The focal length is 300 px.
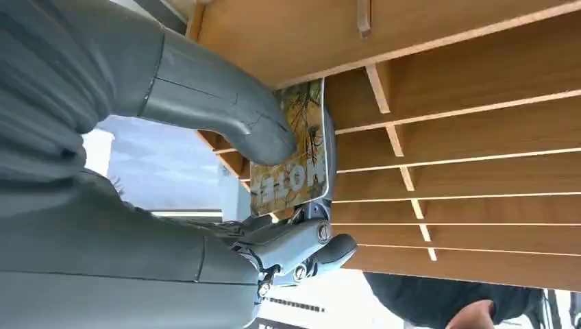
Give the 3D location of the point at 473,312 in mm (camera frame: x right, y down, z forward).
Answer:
(418, 334, 672)

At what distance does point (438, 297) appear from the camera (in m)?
0.700

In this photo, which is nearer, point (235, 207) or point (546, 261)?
point (546, 261)

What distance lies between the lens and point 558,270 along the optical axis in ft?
0.591

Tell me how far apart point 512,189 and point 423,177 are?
0.042 m

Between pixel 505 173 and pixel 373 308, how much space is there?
18.519 feet

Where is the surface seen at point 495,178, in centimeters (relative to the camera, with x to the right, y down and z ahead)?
(10.4, 0.6, 15.0)

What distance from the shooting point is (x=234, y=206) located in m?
1.305

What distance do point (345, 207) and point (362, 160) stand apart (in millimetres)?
62

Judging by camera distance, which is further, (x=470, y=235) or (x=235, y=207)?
(x=235, y=207)

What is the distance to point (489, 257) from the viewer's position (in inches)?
7.95

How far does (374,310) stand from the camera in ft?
16.635

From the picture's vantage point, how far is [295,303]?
220.00 inches

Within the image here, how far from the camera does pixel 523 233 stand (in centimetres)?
17.3

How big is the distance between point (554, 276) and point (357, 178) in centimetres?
13.3

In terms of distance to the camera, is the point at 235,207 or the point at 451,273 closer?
the point at 451,273

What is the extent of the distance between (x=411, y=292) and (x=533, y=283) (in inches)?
23.01

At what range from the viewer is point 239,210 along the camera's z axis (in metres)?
1.293

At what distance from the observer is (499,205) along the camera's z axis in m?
0.166

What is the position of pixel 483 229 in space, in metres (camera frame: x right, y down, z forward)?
(0.121, 0.039, 0.184)

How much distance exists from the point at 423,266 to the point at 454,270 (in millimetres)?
21
